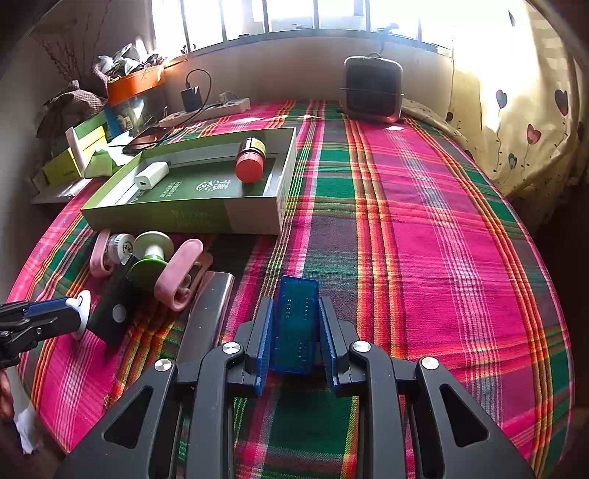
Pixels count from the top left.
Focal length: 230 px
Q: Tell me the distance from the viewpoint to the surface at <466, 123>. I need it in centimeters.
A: 39.6 centimeters
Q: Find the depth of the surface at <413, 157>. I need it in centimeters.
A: 26.1 centimeters
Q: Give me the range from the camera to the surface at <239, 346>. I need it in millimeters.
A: 78 millimeters
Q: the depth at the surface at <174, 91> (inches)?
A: 22.5 inches
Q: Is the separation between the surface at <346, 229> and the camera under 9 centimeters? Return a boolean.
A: false
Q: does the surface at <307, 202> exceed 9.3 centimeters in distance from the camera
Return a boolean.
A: true
